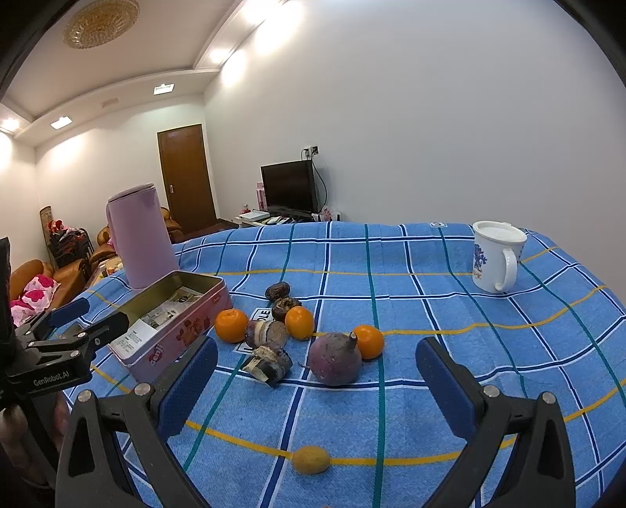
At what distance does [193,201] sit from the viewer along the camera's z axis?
3912 millimetres

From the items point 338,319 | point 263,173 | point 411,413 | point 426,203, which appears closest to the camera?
point 411,413

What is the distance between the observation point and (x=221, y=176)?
3551mm

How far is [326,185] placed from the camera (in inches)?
73.69

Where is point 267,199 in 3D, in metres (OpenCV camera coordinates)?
(-0.500, -0.724, 2.367)

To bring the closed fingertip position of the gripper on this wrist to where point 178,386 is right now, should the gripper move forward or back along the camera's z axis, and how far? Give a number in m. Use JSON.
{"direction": "back", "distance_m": 0.062}

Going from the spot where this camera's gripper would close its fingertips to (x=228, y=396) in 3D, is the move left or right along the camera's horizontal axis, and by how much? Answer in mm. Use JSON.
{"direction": "left", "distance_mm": 90}

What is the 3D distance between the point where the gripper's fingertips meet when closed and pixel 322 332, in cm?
16.5

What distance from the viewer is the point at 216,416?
7.19 inches

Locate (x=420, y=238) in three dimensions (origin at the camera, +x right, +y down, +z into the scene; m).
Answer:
(0.200, -0.059, 0.427)

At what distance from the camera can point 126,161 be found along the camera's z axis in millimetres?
2858

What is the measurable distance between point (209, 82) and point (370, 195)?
12.490ft

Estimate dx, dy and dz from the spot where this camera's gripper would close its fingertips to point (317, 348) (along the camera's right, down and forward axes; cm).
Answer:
(0.0, 3.6, 8.1)

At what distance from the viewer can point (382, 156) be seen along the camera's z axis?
1.39 m

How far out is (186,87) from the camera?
2.80m

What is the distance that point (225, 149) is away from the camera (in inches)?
123.75

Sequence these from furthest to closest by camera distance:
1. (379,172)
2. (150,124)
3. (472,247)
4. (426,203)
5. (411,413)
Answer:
1. (150,124)
2. (379,172)
3. (426,203)
4. (472,247)
5. (411,413)

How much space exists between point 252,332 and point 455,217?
4.305 ft

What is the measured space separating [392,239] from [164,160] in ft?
14.63

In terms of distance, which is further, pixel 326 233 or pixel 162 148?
pixel 162 148

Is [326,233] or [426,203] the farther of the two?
[426,203]

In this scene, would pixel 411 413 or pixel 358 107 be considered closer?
pixel 411 413

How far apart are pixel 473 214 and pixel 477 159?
0.31 meters

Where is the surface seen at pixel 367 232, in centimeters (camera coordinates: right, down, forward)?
(10.1, -7.3, 46.4)

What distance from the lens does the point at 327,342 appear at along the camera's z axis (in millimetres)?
210

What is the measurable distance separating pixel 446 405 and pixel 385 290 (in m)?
0.30

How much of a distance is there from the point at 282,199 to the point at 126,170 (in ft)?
10.53
